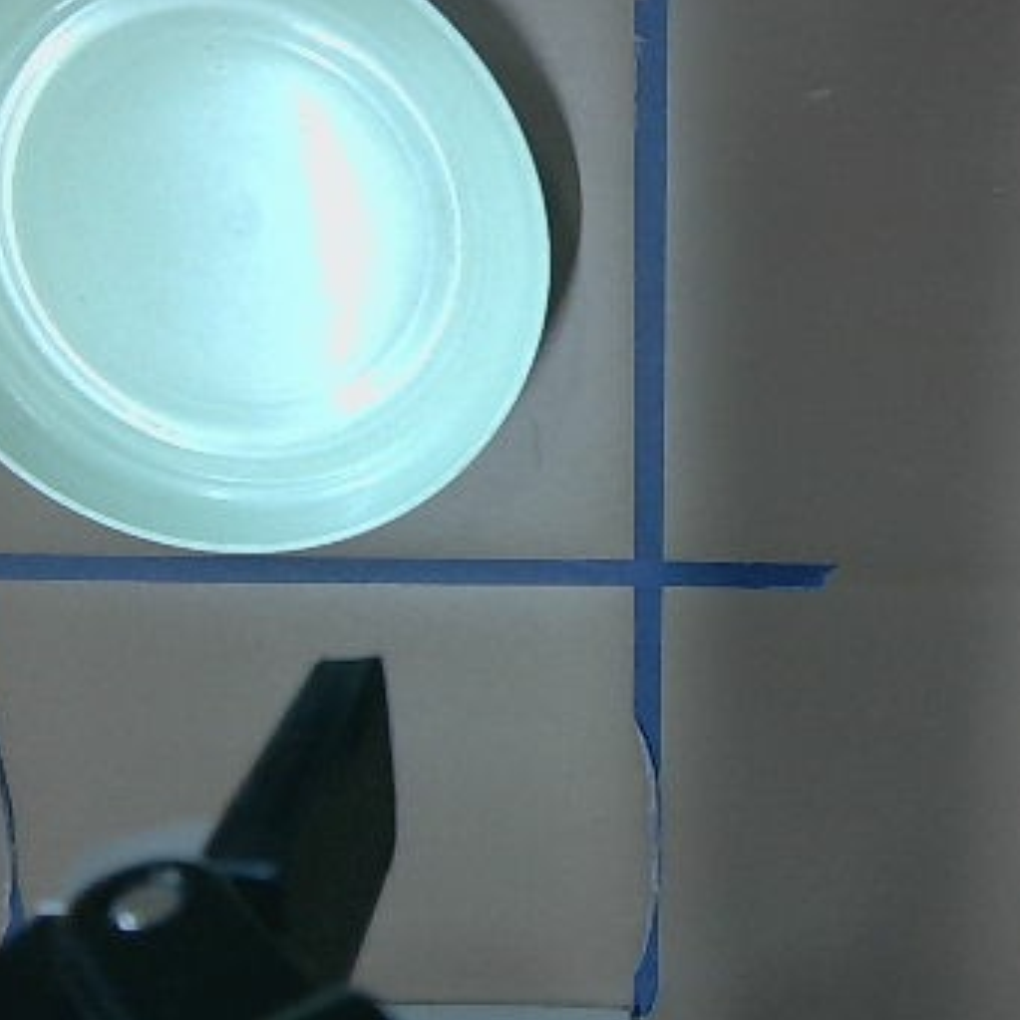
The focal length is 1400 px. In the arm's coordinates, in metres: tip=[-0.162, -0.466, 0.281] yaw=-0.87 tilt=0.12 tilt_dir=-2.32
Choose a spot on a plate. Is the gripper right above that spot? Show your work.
Plate: at (213, 231)
Where the gripper would land: (747, 178)
Offset right in the picture ≈ -0.163 m
Offset up in the picture ≈ -0.013 m
Picture right, in the arm's axes = (cos(yaw), sin(yaw)) = (cos(-0.87), sin(-0.87)) = (0.645, -0.764)
Picture up, in the arm's axes = (-sin(yaw), cos(yaw)) = (0.764, 0.645)
Move = offset right · picture right + offset up · picture up = -0.163 · (0.645, -0.764) + (-0.013) · (0.764, 0.645) = (-0.115, 0.116) m
Target = tip + move = (-0.162, -0.466) + (-0.115, 0.116) = (-0.277, -0.350) m
Distance to move = √((-0.115)² + 0.116²) = 0.163 m
Lined up (within 0.02 m)? 0.163 ≥ 0.02, so no
